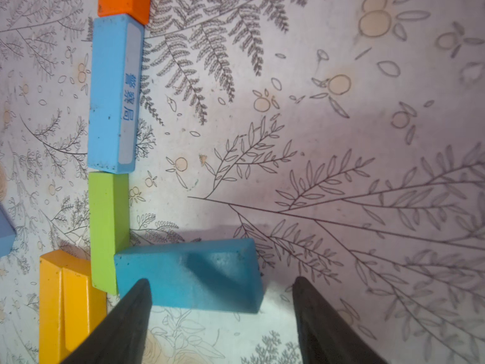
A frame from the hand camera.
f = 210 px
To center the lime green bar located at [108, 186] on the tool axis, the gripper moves seven centimetres to the left and two centimetres up.
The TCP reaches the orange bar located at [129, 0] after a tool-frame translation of five centimetres to the left, eleven centimetres up and eight centimetres forward.
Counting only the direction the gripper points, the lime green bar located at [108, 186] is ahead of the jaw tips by five centimetres.
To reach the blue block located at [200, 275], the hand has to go left.
